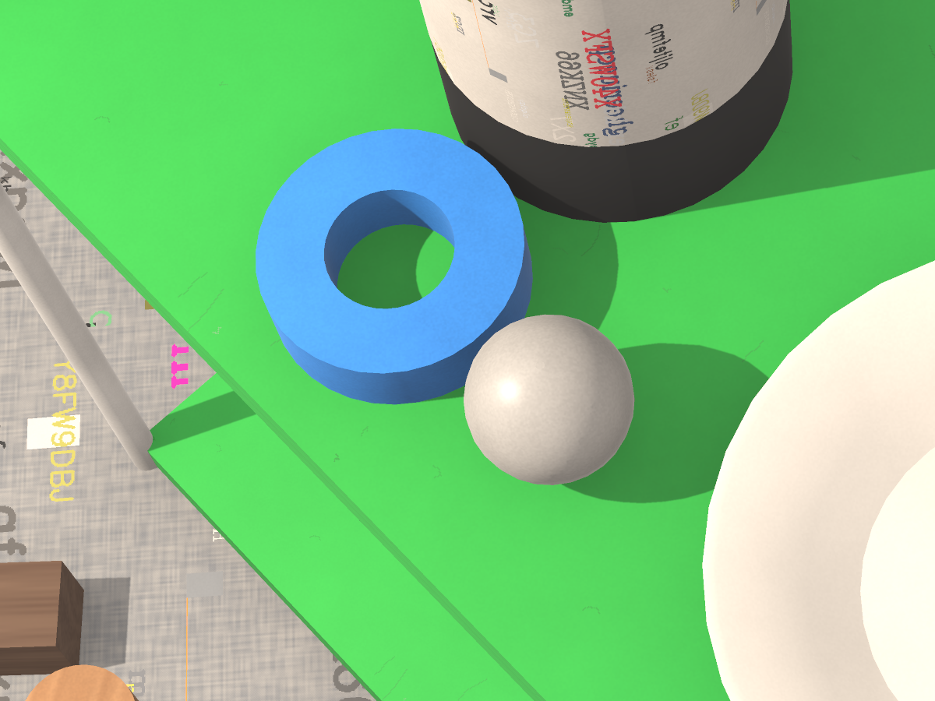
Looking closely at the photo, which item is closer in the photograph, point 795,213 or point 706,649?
point 706,649

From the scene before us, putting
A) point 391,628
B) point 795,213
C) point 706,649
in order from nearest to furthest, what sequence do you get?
point 706,649 < point 795,213 < point 391,628

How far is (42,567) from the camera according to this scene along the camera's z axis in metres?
1.01

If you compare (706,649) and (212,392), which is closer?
(706,649)

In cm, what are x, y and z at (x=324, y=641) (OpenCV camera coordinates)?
(-5.1, 10.3, 100.5)

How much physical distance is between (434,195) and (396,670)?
0.34 meters

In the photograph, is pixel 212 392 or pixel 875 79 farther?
pixel 212 392

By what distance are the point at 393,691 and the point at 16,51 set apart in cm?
32.7

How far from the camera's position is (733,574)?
64.1 cm

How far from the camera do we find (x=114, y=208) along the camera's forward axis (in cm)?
72.2

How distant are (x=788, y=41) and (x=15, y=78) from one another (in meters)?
0.20

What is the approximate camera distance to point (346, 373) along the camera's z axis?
67.7cm

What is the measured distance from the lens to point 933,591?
2.130ft

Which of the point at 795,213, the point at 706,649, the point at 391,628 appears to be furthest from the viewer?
the point at 391,628

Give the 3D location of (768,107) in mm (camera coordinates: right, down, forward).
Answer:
(73, -59, 692)

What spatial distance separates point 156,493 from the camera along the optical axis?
104.9 cm

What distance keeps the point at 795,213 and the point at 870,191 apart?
0.02 m

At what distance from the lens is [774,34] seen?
0.67 meters

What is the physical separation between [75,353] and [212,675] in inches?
5.39

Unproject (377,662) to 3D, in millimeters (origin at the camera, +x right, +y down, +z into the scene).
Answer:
(-32, 109, 994)

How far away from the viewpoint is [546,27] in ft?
2.03

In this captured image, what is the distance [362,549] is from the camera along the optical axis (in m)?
1.01

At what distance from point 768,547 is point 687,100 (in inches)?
4.11
